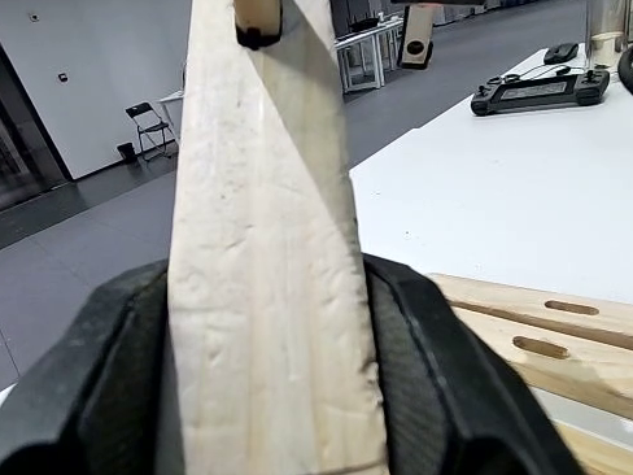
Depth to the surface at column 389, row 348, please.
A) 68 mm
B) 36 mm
A) 68 mm

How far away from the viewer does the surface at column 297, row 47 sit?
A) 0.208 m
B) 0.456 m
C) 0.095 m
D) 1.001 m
C) 0.095 m

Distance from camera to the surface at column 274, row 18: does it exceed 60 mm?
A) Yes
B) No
A) Yes

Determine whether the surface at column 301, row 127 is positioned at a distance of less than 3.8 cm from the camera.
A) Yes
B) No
B) No

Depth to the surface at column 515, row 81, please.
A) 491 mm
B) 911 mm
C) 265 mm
B) 911 mm

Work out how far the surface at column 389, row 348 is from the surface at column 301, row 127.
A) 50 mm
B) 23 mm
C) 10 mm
A) 50 mm

